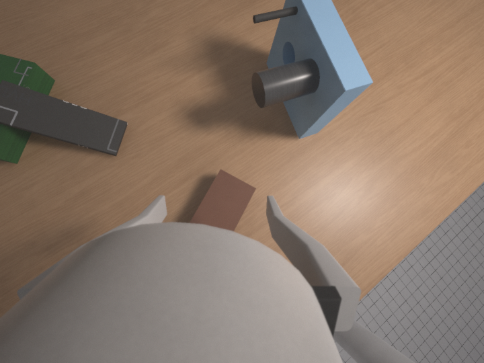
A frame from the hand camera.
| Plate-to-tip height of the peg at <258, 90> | 5.5 cm |
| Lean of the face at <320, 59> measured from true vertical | 0 degrees |
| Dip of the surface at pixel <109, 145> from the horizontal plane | 17 degrees |
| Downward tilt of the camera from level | 77 degrees |
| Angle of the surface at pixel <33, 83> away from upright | 0 degrees |
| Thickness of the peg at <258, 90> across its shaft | 3.1 cm |
